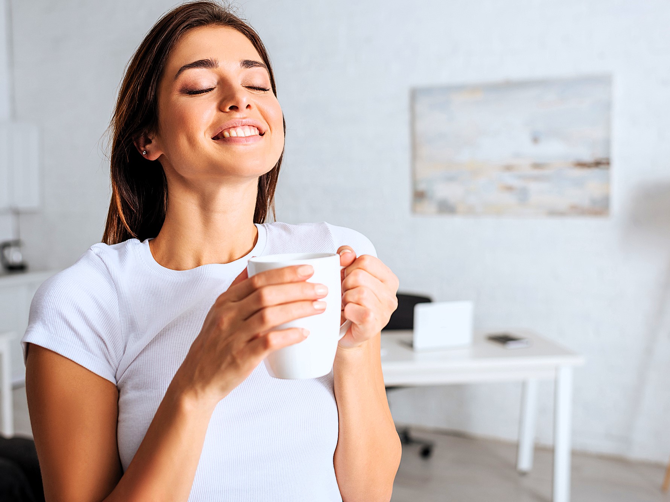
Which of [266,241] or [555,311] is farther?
[555,311]

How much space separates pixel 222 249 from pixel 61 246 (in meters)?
4.75

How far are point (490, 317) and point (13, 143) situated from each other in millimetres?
4177

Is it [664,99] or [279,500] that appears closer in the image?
[279,500]

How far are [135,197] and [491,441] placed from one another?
3227mm

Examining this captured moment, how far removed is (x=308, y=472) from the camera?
0.87 meters

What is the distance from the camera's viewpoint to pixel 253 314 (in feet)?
1.96

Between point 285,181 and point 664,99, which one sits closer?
point 664,99

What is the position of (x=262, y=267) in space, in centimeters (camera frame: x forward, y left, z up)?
(61, 8, -2)

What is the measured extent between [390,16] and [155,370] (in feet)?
11.4

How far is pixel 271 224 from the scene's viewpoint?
3.57 ft

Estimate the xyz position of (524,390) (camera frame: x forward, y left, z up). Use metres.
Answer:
(3.34, -1.09, -0.80)

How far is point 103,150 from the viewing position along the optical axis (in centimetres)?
96

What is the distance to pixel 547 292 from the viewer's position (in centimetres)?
353

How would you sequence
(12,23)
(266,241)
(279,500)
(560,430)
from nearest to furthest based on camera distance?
(279,500) → (266,241) → (560,430) → (12,23)

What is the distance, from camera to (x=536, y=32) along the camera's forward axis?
345 centimetres

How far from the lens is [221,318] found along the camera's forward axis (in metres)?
0.62

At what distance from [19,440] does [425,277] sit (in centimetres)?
253

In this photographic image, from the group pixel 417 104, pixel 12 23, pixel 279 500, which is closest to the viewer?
pixel 279 500

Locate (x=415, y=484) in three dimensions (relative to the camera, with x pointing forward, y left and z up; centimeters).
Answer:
(305, -42, -123)

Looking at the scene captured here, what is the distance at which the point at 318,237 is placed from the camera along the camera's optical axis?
1.03 meters

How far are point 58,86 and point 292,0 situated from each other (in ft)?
7.77

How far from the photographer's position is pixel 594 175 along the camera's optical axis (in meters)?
3.36
